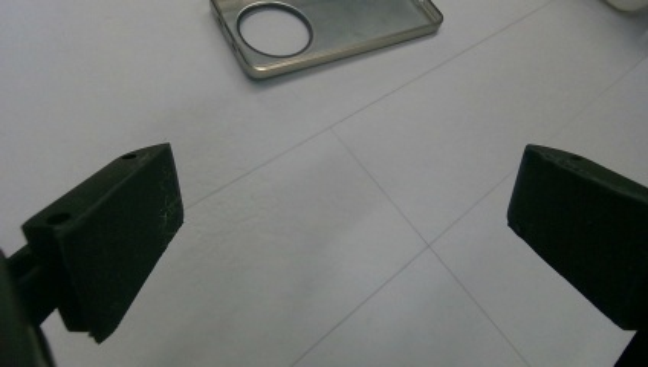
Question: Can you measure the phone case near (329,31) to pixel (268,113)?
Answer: 88 millimeters

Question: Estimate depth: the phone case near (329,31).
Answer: 245 millimeters

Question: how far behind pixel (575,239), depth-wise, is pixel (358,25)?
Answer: 181 millimeters

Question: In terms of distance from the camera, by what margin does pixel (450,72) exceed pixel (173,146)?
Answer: 63 millimeters

